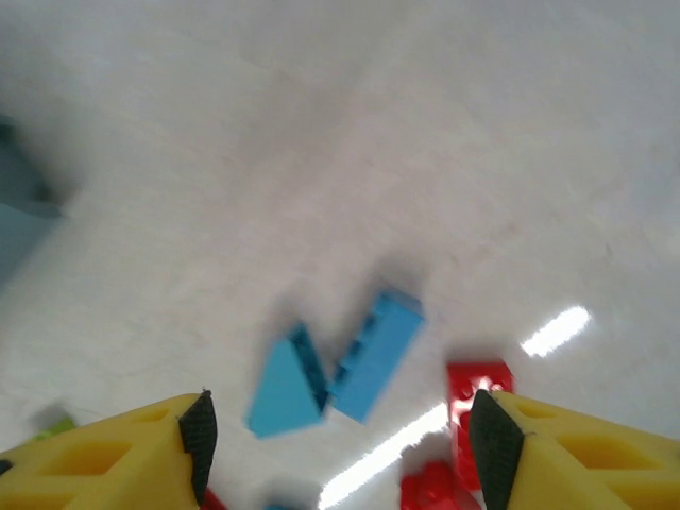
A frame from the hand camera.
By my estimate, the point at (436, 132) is 21.4 centimetres from the camera.
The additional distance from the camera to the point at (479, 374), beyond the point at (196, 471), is 13.0 centimetres.
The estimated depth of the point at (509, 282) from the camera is 21.8 centimetres.
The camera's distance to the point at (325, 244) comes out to 23.2 centimetres.
